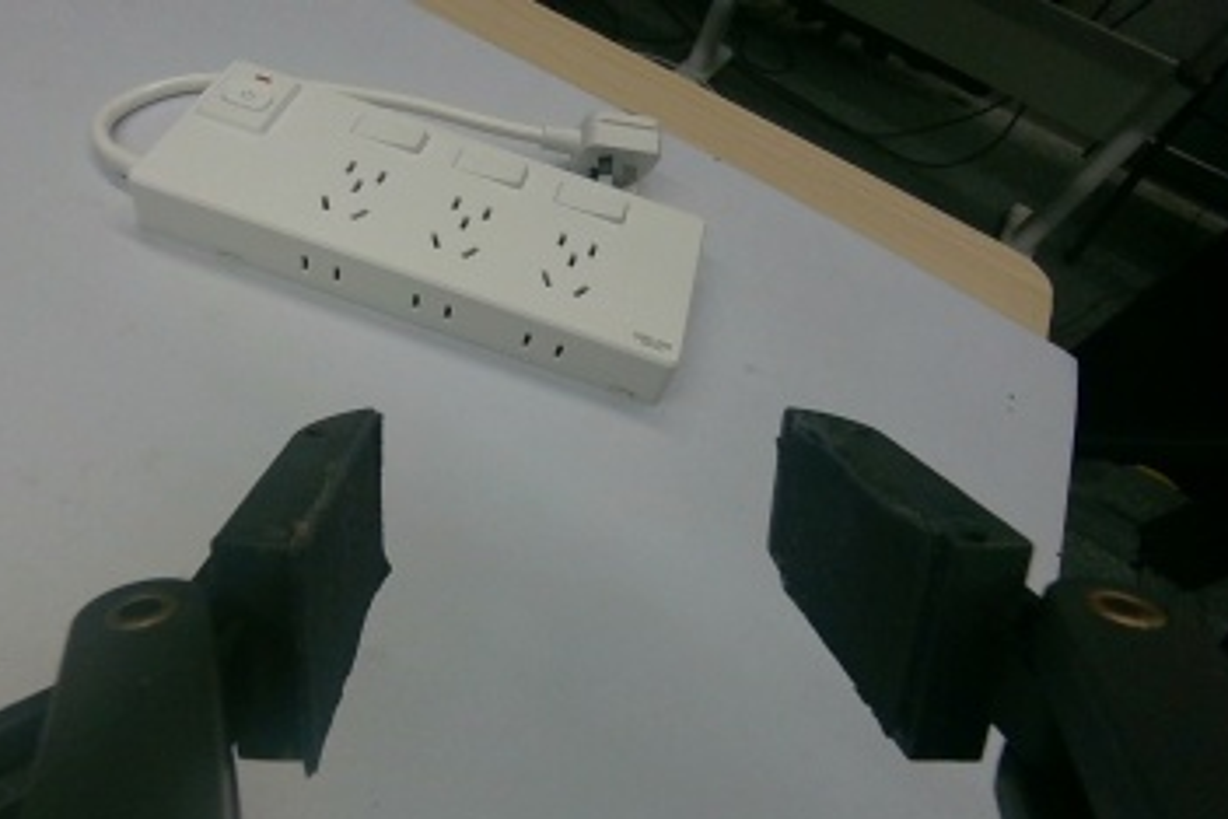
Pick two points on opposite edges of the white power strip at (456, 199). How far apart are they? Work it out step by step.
True size: about 25.4 cm
Endpoints: (125, 95), (695, 275)
Apparent size = sqrt((695 - 125)^2 + (275 - 95)^2) = 598 px
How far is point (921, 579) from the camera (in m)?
0.070
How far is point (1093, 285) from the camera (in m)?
1.449
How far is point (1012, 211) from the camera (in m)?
1.499
